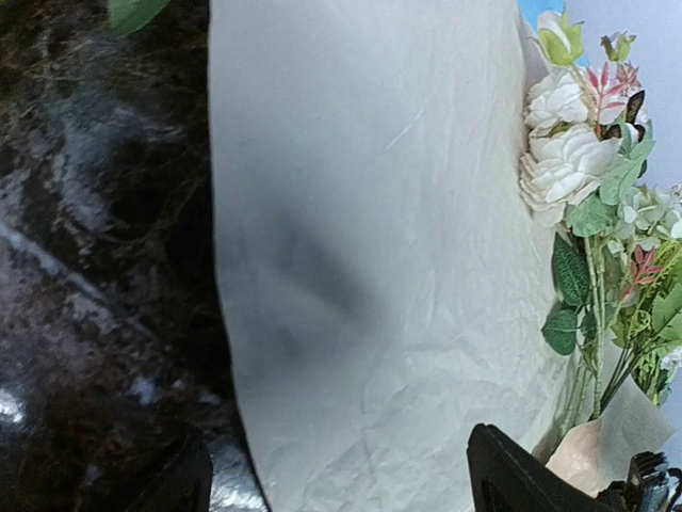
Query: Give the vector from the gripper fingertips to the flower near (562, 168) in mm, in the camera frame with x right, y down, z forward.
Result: (125, -103, 78)
